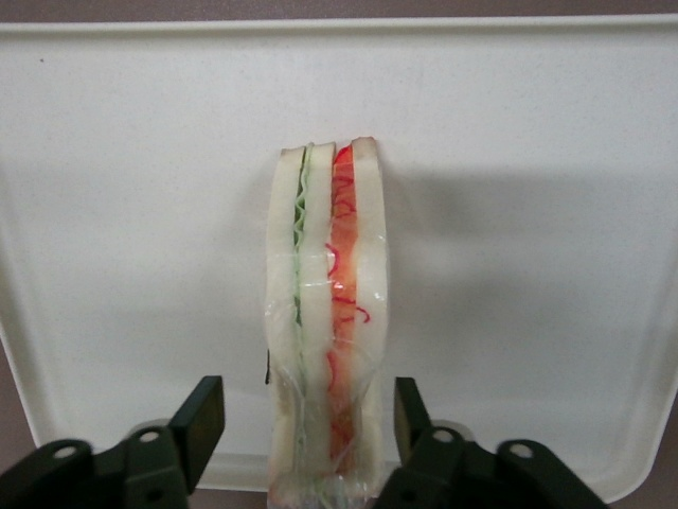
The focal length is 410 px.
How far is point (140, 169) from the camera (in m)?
0.209
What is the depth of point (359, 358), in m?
0.147
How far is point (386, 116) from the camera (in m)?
0.193
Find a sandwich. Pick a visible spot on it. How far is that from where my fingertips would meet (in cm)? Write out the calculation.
Where the fingertips would meet: pixel (311, 391), depth ≈ 16.3 cm
Sandwich: pixel (325, 317), depth ≈ 15.2 cm
Forward = object depth − fingertip depth = 15.2 − 16.3 = -1.1 cm
Right of the fingertips ≈ 0.6 cm
Down from the fingertips ≈ -3.1 cm
Total distance = √(forward² + right² + down²) = √((-1.1)² + 0.6² + (-3.1)²) = 3.3 cm
